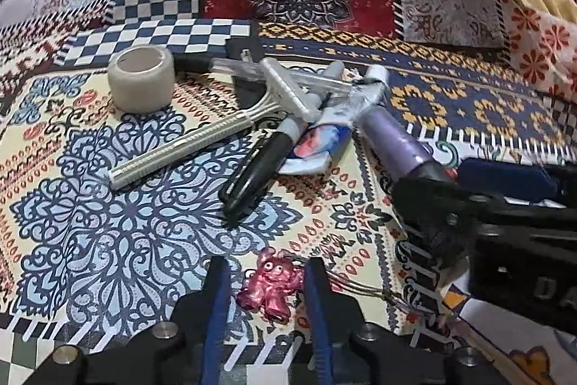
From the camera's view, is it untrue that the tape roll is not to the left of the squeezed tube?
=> Yes.
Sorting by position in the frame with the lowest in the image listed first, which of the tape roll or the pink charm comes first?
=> The pink charm.
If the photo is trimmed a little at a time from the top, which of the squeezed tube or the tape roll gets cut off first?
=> The tape roll.
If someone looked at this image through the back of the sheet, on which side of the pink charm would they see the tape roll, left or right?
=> Right.
